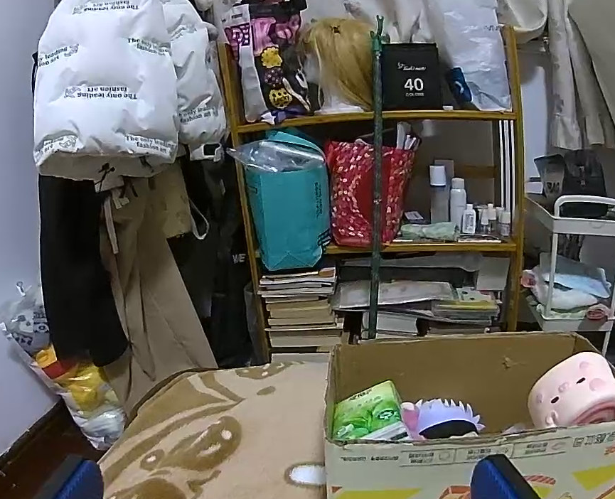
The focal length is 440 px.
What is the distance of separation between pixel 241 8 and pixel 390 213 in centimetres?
61.1

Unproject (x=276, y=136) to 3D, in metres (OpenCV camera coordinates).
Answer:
(-0.071, -0.273, 1.034)

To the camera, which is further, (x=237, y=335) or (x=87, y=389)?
(x=237, y=335)

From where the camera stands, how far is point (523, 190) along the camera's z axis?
37.74 inches

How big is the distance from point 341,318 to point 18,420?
0.952 metres

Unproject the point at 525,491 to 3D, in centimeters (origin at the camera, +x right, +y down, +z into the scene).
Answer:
(5.0, 5.2, 7.9)

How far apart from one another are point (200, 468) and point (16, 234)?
37.90 inches

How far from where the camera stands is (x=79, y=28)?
691 millimetres

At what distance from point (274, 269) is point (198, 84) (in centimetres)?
48.9

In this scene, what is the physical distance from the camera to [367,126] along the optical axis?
1.037m

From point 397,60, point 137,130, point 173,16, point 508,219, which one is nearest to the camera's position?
point 137,130

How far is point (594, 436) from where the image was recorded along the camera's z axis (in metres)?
0.230

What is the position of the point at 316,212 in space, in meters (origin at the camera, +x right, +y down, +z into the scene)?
(0.020, -0.088, 1.043)

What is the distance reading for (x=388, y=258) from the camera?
1.131 m

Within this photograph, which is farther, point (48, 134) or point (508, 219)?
point (508, 219)

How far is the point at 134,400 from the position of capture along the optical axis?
3.483 feet

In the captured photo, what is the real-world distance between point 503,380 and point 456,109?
80.0cm

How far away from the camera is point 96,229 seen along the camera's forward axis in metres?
0.937

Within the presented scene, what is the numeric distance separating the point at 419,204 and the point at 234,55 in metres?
0.625

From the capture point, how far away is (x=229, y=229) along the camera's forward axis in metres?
1.212

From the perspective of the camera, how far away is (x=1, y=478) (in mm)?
837

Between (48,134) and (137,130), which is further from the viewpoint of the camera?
(137,130)

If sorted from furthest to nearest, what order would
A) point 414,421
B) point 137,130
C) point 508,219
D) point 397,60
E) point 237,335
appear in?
point 237,335, point 508,219, point 397,60, point 137,130, point 414,421
